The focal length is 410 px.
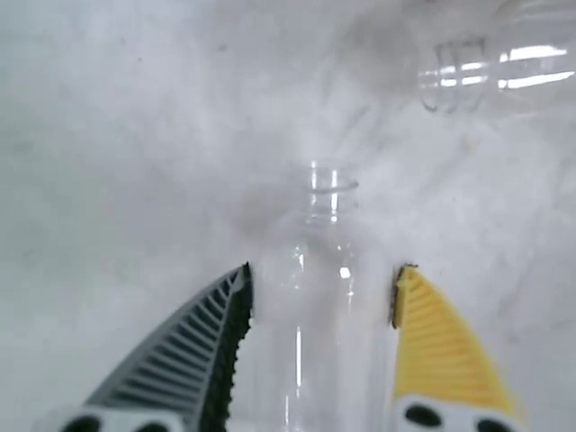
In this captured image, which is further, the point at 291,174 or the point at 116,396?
the point at 291,174

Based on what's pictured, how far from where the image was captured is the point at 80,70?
13.0 cm

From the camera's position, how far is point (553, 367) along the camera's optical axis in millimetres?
157

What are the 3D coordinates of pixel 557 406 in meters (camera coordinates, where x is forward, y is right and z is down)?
(0.161, 0.106, 0.075)

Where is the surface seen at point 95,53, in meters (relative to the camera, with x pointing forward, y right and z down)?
(0.129, -0.061, -0.052)

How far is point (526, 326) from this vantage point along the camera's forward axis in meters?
0.153

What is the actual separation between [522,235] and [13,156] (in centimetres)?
17.7

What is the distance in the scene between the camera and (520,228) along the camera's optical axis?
0.473 ft

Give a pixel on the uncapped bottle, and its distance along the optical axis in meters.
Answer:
(319, 310), 0.141 meters

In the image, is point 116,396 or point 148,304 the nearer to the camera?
point 116,396

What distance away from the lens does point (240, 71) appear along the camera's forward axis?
0.131 m

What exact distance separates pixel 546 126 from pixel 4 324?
0.203 meters

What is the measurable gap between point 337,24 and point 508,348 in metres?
0.132

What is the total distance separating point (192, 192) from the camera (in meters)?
0.139

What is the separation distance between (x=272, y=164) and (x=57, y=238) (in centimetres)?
7.9

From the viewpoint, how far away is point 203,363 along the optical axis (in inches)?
3.54

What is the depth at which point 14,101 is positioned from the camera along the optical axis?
13.2 centimetres
